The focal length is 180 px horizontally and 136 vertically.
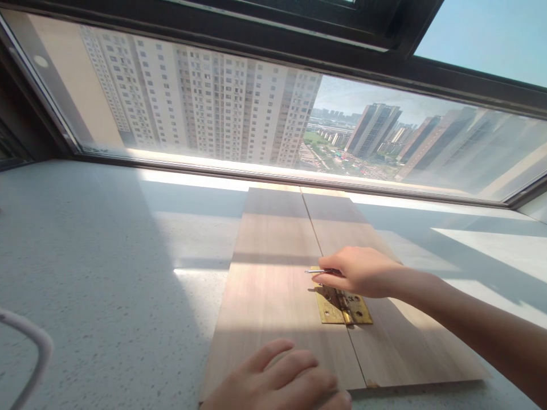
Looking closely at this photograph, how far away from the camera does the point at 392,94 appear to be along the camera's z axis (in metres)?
0.46

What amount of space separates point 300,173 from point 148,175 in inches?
20.89

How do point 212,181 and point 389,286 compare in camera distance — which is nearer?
point 389,286

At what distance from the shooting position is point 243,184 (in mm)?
591

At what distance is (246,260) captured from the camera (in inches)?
12.36

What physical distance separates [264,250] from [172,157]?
56.9cm

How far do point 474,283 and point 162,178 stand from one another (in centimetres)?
85.5

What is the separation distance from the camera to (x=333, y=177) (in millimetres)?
764

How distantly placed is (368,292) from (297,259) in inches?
5.36

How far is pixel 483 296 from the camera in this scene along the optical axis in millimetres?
308

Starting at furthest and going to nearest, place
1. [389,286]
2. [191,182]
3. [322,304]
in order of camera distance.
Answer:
[191,182], [322,304], [389,286]

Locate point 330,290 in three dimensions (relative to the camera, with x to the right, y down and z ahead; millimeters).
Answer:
(90, 175, 274)

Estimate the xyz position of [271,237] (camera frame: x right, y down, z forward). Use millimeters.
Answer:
(-4, 89, 372)

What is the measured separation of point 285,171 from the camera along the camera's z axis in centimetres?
72.4

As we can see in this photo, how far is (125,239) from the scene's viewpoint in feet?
1.13

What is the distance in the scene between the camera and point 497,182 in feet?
2.67

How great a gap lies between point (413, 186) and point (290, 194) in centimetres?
64.0

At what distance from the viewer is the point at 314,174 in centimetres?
75.4

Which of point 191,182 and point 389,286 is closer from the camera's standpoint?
point 389,286

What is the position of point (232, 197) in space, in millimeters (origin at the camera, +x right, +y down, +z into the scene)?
(-112, -29, 507)

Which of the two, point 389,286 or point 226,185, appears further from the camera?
point 226,185

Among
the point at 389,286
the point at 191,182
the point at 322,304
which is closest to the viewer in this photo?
the point at 389,286

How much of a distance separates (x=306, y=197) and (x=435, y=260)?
1.212 ft
